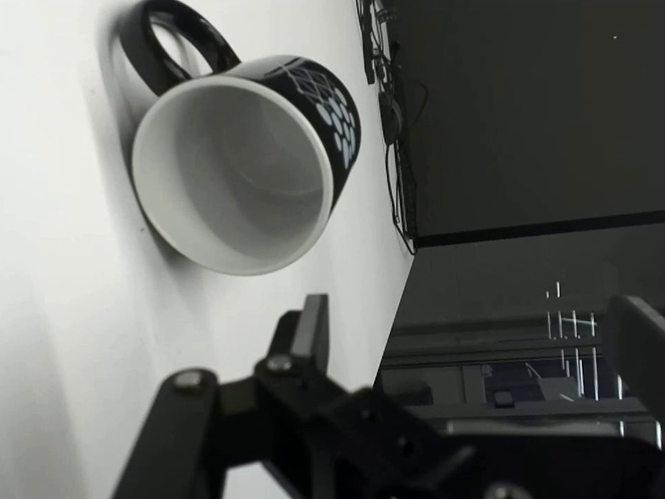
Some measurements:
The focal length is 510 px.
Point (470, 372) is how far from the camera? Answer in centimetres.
339.6 cm.
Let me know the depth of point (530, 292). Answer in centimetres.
338.9 cm.
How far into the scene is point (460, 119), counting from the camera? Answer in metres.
1.291 m.
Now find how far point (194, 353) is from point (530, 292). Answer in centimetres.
346.4 cm.
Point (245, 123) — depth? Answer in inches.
10.6 in.
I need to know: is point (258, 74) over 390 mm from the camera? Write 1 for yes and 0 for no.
0
